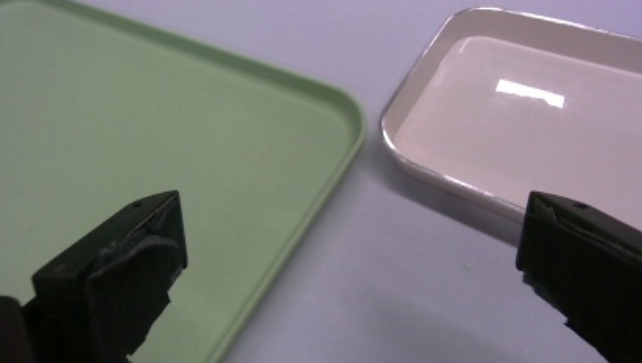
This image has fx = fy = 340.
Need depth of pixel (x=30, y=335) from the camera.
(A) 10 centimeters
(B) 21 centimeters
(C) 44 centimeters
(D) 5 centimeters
D
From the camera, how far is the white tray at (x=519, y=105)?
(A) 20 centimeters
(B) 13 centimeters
A
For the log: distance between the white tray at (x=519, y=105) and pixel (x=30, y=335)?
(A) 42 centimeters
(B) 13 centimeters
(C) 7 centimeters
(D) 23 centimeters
D
